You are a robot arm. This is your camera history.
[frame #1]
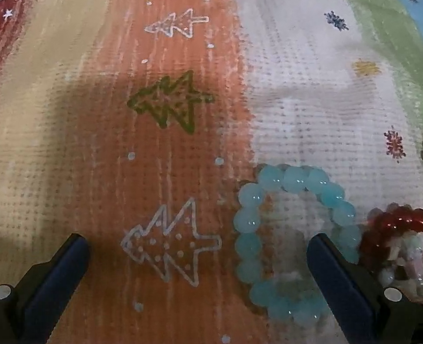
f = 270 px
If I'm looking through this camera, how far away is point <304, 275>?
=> Estimated at 10.7 cm.
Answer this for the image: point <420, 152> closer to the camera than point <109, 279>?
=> No.
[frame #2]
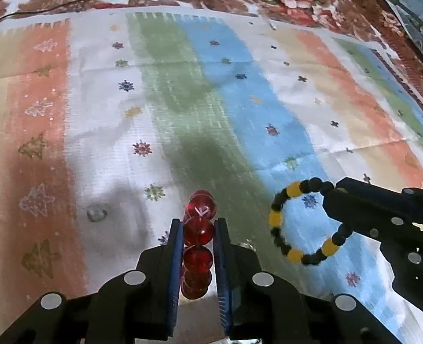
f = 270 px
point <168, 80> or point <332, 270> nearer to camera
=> Going with point <332, 270>.
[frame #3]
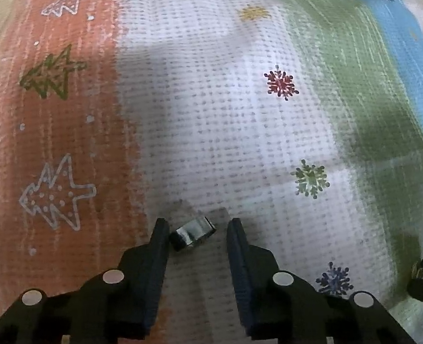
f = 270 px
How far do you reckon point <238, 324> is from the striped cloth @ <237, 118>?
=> Best guess: 10.2 cm.
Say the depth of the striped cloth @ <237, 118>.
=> It's about 13.9 cm away.
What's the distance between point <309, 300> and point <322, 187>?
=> 8.1 cm
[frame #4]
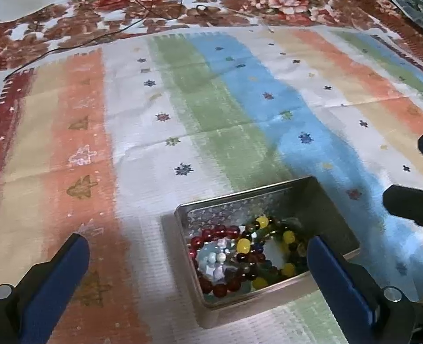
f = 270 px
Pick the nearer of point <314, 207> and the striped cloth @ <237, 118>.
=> Point <314, 207> is closest.
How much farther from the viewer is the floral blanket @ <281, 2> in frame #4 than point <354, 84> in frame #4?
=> The floral blanket @ <281, 2> in frame #4 is 33.5 cm farther back.
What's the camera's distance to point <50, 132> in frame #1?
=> 12.5 cm from the camera.
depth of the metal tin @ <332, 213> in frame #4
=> I'd say 23.3 cm.
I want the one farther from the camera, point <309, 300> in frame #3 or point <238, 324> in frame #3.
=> Point <238, 324> in frame #3 is the more distant one.
